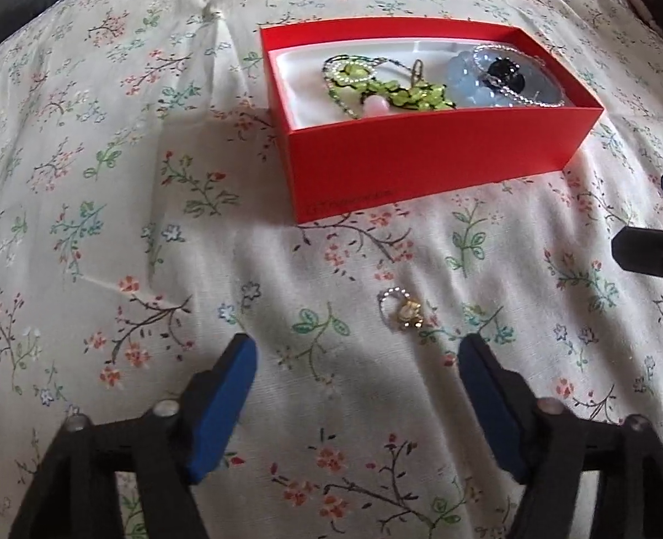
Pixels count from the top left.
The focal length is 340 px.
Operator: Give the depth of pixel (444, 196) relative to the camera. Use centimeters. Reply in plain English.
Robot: The distance from the camera to pixel (444, 196) comes out to 16.7 cm.
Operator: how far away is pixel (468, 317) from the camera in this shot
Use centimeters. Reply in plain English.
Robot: The depth of pixel (468, 317) is 14.4 cm.
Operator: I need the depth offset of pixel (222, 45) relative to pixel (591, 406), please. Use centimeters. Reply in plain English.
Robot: Seen from the camera, pixel (222, 45) lies further off than pixel (591, 406) by about 8.9 cm.
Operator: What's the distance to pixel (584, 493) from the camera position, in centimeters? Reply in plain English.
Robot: Pixel (584, 493) lies at roughly 9.9 cm from the camera.
